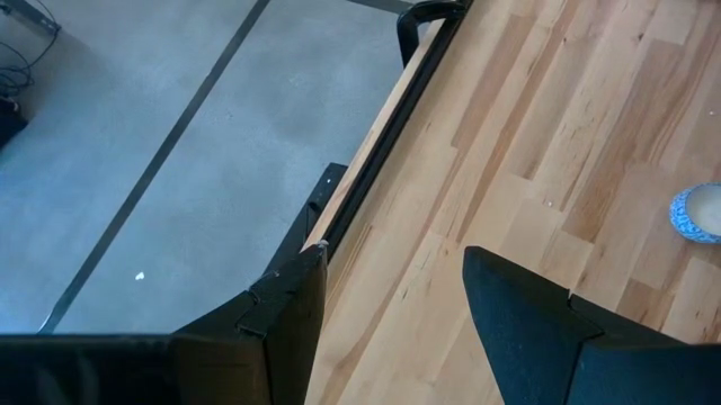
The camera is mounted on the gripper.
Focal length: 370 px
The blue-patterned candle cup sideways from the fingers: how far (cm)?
My estimate is 33.8 cm right.
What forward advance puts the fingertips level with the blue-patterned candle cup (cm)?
About 25.9 cm, forward only.
